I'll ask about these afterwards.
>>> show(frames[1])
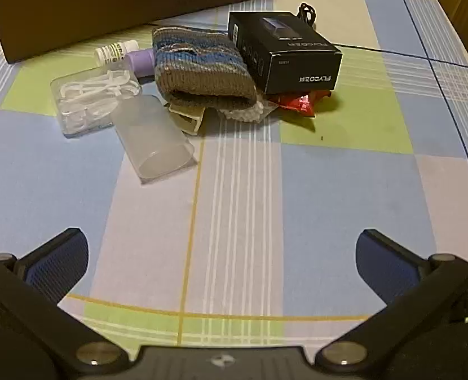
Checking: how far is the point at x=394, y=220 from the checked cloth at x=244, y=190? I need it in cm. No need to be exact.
14 centimetres
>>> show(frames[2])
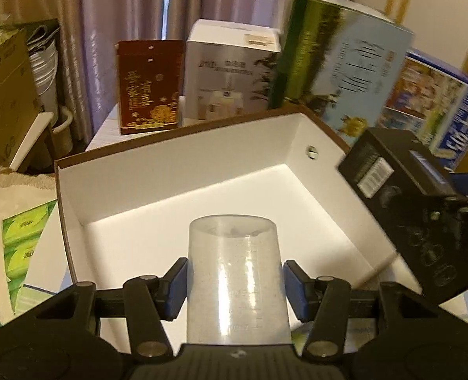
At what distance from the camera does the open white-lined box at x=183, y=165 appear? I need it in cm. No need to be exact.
39 centimetres
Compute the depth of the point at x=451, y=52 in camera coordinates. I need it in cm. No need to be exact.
52 centimetres
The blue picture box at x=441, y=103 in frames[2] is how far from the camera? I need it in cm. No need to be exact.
45 centimetres
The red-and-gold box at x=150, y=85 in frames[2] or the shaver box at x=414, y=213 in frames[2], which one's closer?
The shaver box
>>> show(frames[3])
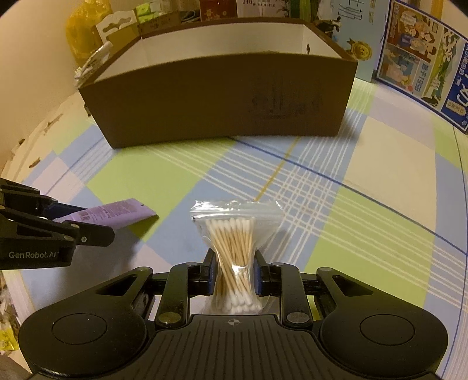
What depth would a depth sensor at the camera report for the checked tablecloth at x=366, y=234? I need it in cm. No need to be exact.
20 centimetres
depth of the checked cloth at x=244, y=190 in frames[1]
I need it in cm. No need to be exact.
37 centimetres
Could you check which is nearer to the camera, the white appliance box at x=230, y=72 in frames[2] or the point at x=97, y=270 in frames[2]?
The point at x=97, y=270 in frames[2]
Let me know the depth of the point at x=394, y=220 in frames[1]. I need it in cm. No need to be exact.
37 centimetres
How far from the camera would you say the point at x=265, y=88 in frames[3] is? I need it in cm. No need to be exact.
22 centimetres
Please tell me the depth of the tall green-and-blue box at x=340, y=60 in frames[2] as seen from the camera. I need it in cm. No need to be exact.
39 centimetres
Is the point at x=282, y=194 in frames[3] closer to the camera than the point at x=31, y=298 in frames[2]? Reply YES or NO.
YES
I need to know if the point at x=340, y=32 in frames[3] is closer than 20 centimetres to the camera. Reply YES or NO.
NO
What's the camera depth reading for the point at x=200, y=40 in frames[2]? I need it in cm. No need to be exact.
39 centimetres
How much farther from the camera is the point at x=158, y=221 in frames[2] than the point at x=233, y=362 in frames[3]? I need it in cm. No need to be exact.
34 centimetres
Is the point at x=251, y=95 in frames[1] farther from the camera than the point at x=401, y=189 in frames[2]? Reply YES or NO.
YES
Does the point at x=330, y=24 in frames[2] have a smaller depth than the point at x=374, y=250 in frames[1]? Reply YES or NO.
NO
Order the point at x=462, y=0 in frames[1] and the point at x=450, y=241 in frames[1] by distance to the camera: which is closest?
The point at x=450, y=241 in frames[1]
